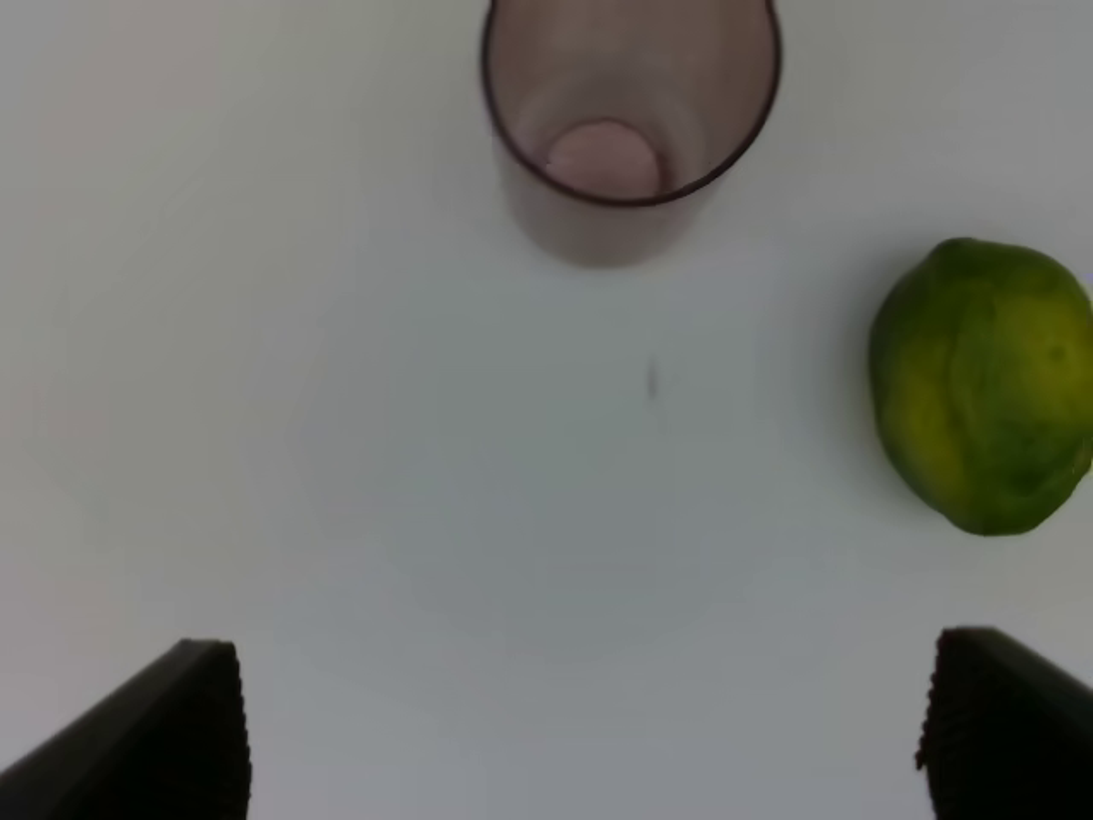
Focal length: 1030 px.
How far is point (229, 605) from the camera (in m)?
0.325
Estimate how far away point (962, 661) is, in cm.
11.2
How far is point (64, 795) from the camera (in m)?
0.086
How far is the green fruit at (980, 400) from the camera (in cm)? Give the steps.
Physical size ≈ 8.2 cm
Opposite edges: (980, 241), (980, 535)
Size in the image = 535 − 241 = 294 px
Depth = focal length × physical size / size in the image = 1030 × 8.2 / 294 = 28.7 cm
